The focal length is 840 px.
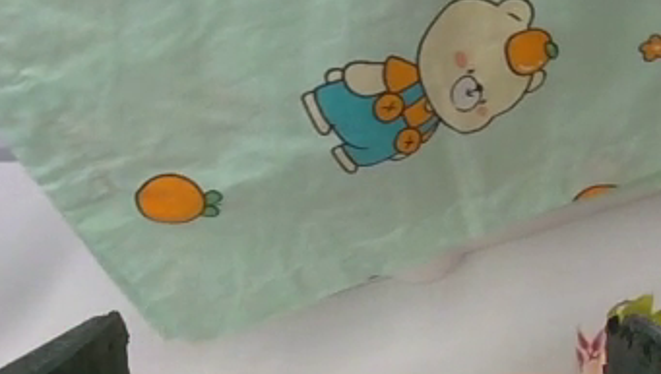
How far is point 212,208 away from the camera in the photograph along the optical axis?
0.418 metres

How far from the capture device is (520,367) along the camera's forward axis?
492 mm

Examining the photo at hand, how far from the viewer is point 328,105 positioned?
0.391 metres

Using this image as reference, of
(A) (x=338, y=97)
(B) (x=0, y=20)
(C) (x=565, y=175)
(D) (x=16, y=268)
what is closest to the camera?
(B) (x=0, y=20)

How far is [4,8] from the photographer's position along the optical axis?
338 millimetres

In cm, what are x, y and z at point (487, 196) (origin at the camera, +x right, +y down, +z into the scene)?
(8.5, 0.6, 45.1)

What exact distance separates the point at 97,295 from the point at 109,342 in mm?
518

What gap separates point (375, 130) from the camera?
0.404m

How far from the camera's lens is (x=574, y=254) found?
1.772 ft

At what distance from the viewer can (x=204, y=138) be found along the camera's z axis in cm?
39.1

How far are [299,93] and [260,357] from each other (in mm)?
229

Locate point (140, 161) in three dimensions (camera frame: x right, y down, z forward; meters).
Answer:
(-0.087, -0.011, 0.394)

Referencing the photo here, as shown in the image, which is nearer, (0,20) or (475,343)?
(0,20)

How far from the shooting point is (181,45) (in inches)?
14.20

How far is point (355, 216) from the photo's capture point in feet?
1.443

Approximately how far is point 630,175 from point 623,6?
0.363 feet

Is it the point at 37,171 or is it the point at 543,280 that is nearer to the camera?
the point at 37,171

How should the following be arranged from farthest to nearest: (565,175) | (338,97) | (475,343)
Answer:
(475,343)
(565,175)
(338,97)

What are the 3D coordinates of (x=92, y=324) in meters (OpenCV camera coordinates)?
(-0.038, 0.022, 0.135)

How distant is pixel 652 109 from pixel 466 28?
12.0cm

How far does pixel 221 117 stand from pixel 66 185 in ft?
0.262

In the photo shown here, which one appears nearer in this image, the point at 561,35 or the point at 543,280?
the point at 561,35

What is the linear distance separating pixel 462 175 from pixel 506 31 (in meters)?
0.084
